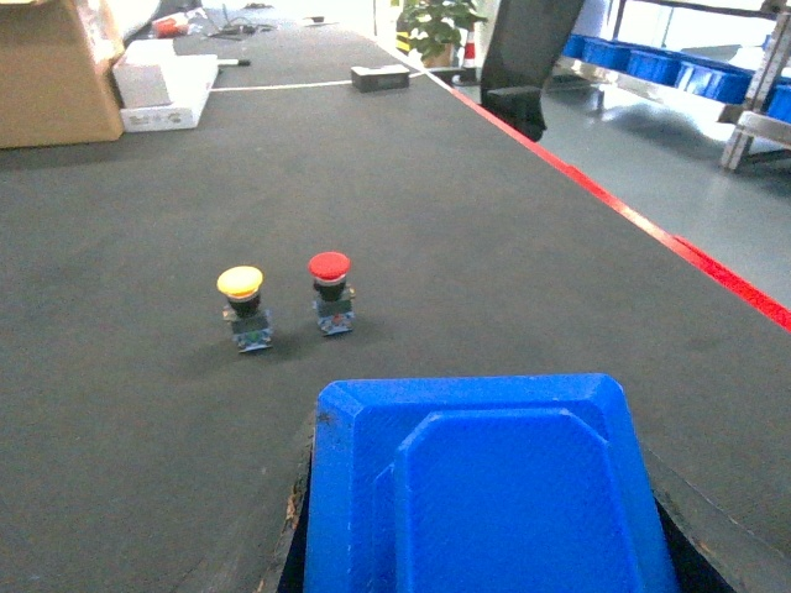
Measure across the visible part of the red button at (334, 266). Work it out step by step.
Physical size ≈ 3.8 cm
Endpoints: (308, 266), (350, 266)
Apparent size = 350 - 308 = 42 px
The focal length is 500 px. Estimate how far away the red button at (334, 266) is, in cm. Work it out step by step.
Depth = focal length × physical size / apparent size = 500 × 3.8 / 42 = 45.2 cm
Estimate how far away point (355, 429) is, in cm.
6.9
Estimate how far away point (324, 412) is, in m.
0.073
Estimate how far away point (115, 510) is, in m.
0.351
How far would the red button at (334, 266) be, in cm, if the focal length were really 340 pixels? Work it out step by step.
Depth = focal length × physical size / apparent size = 340 × 3.8 / 42 = 30.8 cm
